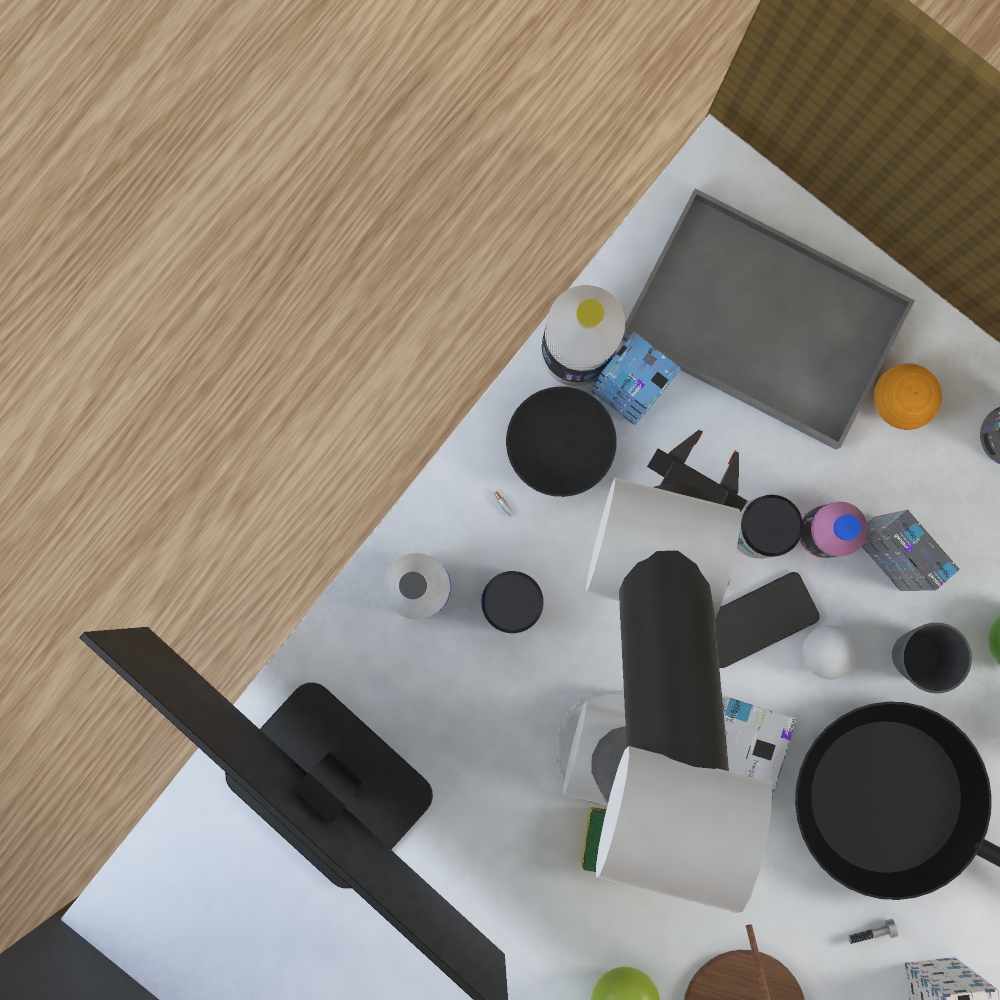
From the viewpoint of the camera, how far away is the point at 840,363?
2.321 metres

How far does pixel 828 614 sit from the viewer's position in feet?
7.568

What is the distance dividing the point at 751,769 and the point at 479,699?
34.5 centimetres

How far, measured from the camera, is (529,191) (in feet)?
10.548

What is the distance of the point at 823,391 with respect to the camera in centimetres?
231.9

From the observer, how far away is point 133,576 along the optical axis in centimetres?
317.1

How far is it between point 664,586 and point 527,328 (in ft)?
5.356

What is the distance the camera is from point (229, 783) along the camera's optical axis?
227.7 cm

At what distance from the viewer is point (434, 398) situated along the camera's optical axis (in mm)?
3194

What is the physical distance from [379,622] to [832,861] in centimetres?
62.9

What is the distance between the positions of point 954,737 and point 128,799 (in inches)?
58.95

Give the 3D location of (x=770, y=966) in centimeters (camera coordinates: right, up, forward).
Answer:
(33.2, -57.2, 226.9)

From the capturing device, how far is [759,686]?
2301 millimetres

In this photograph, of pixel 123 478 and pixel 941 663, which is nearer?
pixel 941 663

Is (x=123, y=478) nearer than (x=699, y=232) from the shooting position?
No

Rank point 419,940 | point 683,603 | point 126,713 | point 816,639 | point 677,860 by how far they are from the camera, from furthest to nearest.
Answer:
point 126,713 > point 816,639 > point 419,940 > point 683,603 > point 677,860

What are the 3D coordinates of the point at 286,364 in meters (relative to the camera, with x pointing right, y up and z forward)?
(-0.369, 0.234, 3.194)
